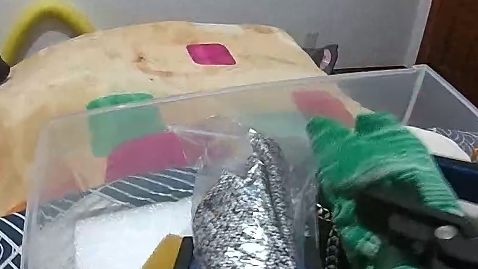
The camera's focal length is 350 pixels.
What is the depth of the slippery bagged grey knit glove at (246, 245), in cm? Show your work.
Actual size ≈ 2.9 cm
Opposite edges: (194, 249), (293, 242)
Size in the image = √((293 - 194)² + (249 - 242)²) = 99 px
Depth = focal length × actual size / size in the image = 350 × 2.9 / 99 = 10.3 cm
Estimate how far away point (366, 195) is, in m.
0.137
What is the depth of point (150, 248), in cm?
16.5
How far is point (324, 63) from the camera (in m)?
1.584
